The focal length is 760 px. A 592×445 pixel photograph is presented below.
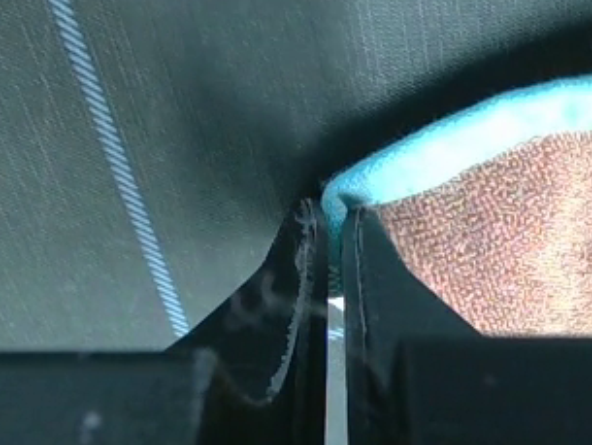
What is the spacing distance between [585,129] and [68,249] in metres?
0.10

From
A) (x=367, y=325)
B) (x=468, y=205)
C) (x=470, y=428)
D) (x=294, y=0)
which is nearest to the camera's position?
(x=470, y=428)

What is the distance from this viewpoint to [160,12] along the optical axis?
0.417ft

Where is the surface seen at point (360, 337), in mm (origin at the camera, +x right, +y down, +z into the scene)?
(7, 12, 86)

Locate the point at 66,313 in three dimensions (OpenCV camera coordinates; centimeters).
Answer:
(-4.5, 1.8, 15.8)

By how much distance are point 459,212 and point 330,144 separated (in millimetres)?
30

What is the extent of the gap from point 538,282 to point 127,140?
3.58 inches

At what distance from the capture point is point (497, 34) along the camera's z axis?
138 mm

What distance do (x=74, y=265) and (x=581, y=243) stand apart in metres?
0.10

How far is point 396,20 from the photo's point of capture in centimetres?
13.4

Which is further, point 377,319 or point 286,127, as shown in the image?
point 286,127

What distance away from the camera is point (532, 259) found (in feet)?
0.53

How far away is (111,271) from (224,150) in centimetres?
3.4

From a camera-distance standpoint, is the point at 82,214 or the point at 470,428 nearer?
the point at 470,428

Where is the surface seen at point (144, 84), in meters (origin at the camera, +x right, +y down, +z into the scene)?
(-0.026, -0.024, 0.134)

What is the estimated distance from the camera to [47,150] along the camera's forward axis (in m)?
0.14

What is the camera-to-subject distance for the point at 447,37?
5.38 inches

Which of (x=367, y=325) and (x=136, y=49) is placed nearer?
(x=367, y=325)

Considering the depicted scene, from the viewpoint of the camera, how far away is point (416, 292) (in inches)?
3.90

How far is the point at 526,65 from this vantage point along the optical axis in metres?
0.14

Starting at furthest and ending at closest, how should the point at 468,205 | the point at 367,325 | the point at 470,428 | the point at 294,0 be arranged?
the point at 468,205 → the point at 294,0 → the point at 367,325 → the point at 470,428

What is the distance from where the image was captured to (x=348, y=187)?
141 millimetres
